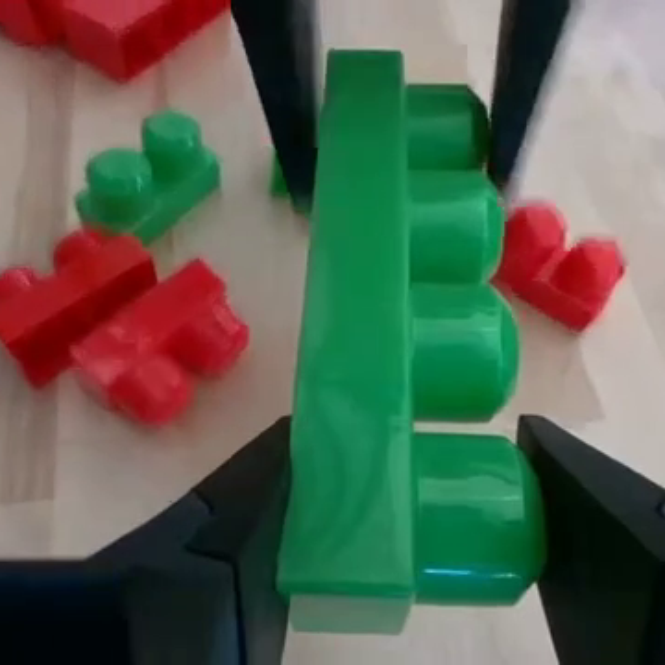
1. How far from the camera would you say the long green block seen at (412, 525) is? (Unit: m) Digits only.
0.083
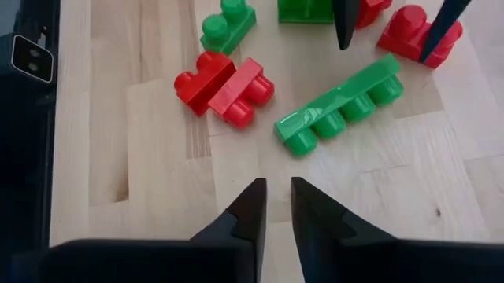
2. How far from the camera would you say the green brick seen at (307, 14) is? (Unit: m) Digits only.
0.276
